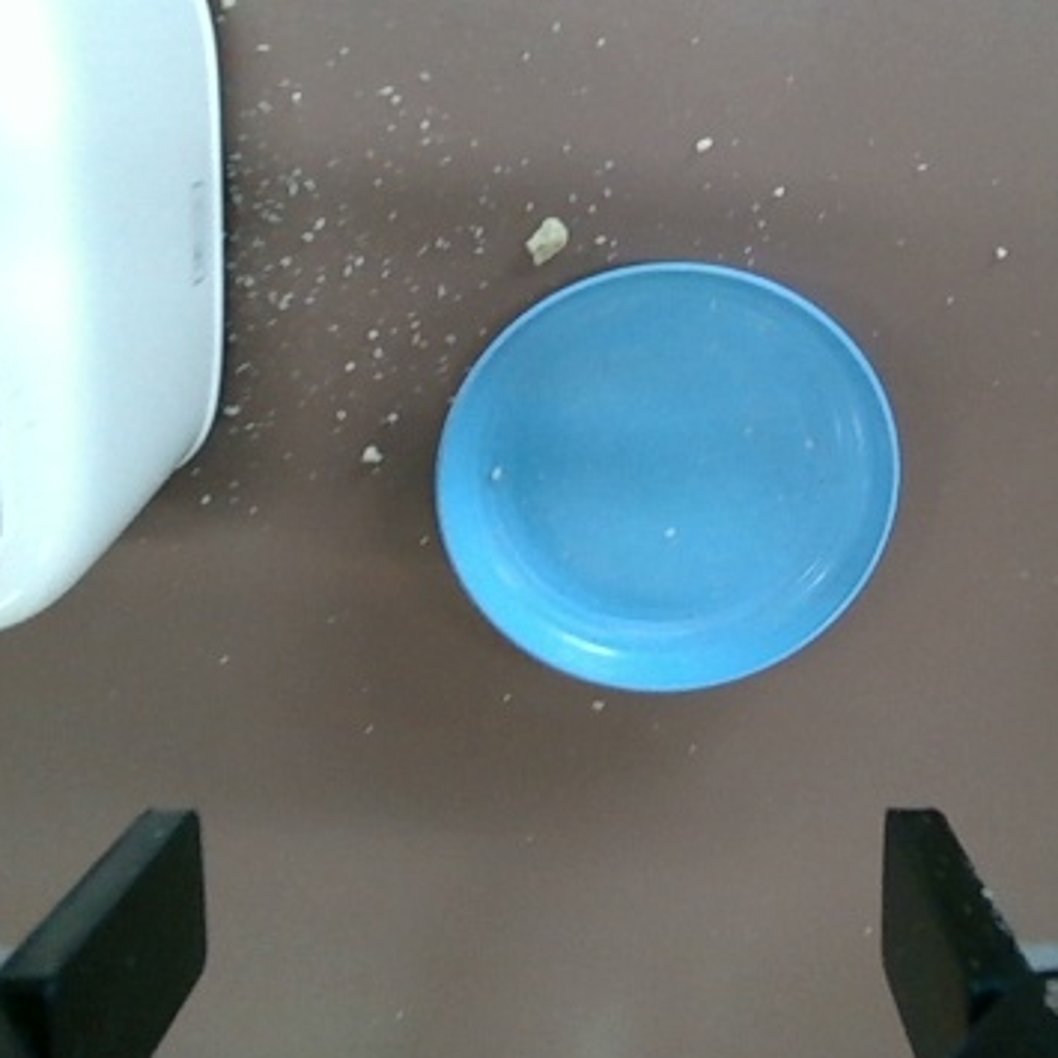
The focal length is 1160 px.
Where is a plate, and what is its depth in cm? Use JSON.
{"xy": [675, 460], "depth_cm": 50.9}
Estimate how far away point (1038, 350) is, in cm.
50.9
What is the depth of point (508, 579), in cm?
51.4
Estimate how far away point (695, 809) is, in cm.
58.0
